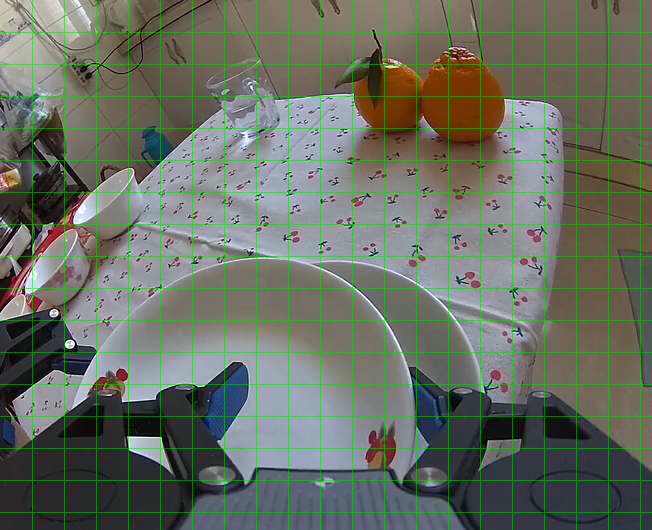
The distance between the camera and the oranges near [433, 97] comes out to 30 cm.
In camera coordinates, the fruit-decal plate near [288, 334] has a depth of 17 cm.
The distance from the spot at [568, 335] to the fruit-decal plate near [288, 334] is 76 cm.
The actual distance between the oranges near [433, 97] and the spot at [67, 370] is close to 36 cm.
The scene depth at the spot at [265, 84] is 43 cm.
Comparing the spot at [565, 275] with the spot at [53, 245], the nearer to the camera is the spot at [53, 245].
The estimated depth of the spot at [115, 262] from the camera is 39 cm.
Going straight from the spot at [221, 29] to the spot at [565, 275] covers 147 cm.
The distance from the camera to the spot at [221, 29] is 118 cm.
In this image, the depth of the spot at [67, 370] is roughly 17 cm.
